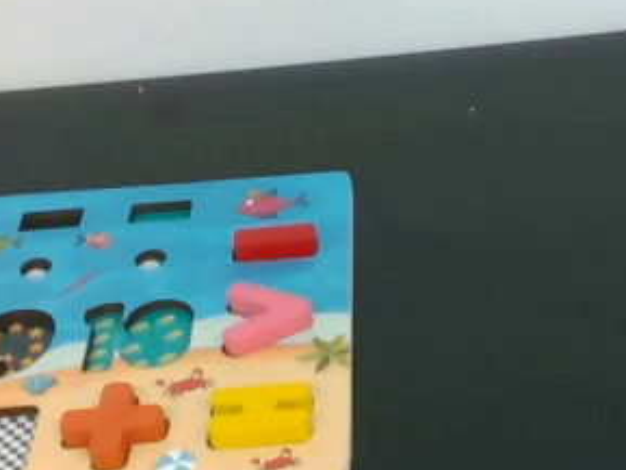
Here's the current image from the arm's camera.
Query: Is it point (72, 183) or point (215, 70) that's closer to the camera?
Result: The closer one is point (72, 183).
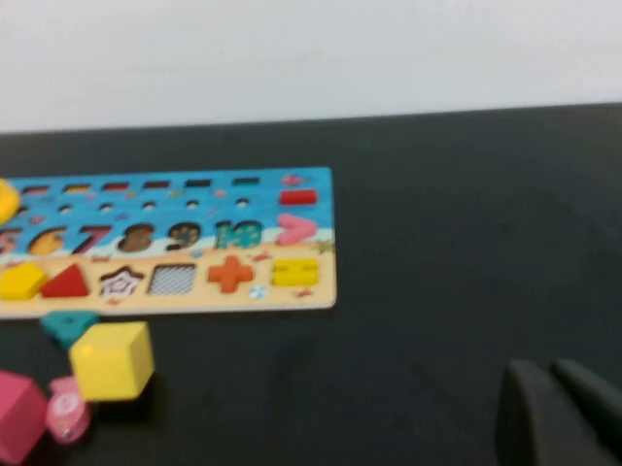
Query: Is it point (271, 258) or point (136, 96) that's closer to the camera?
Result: The closer one is point (271, 258).
